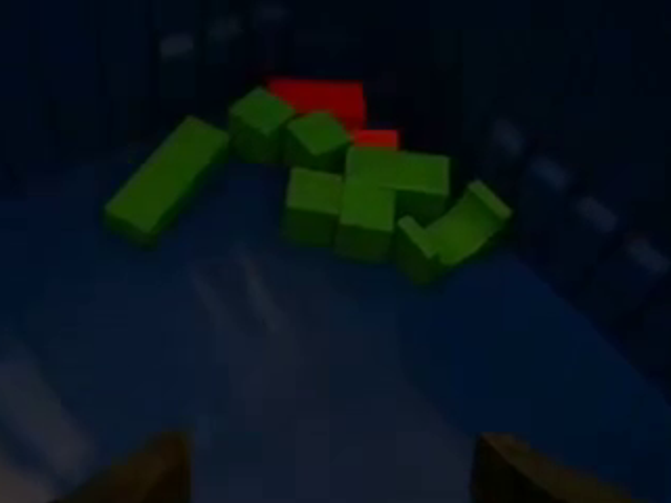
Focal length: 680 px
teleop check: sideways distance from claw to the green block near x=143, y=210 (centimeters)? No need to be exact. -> left: 8 centimeters
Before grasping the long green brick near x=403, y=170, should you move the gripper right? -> yes
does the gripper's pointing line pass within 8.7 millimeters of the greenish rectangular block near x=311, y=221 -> no
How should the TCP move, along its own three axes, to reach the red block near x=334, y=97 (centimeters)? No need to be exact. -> right: 3 centimeters; up: 5 centimeters; forward: 36 centimeters
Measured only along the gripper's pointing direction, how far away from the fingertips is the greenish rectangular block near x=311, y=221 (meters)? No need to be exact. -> about 0.28 meters
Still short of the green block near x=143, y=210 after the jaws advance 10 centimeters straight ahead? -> yes
